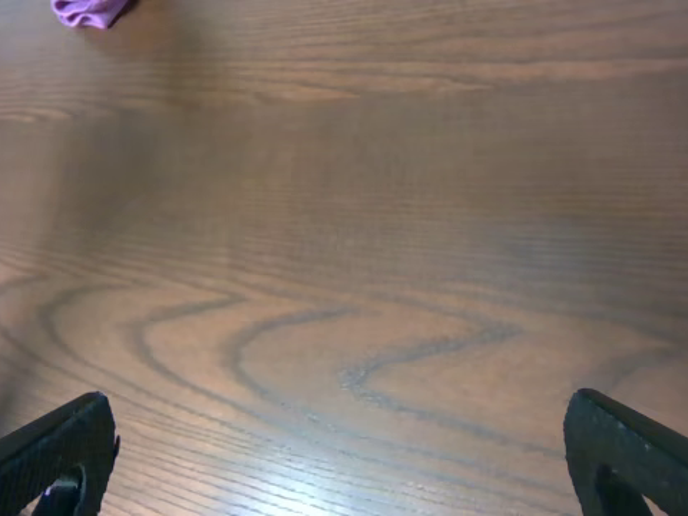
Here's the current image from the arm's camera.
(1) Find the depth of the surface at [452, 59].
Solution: 36.6 centimetres or so.
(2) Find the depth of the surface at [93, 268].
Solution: 41.7 centimetres or so.
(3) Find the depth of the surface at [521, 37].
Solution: 35.2 centimetres or so.
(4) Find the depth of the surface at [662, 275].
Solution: 26.7 centimetres or so.
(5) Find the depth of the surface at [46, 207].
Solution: 46.9 centimetres or so.
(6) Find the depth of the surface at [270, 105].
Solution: 41.4 centimetres or so.
